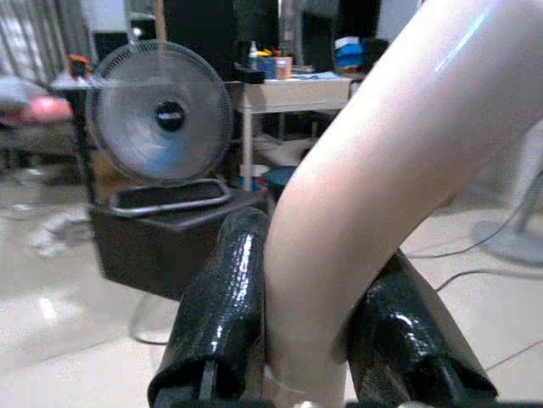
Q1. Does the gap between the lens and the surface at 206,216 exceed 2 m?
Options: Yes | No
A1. No

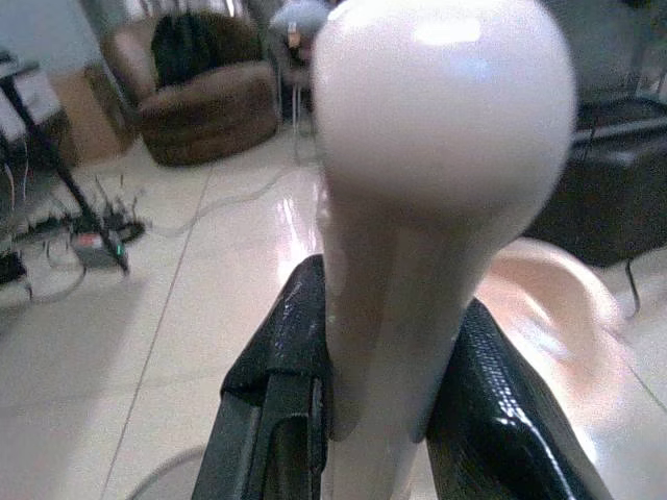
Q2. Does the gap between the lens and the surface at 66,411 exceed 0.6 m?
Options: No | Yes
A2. Yes

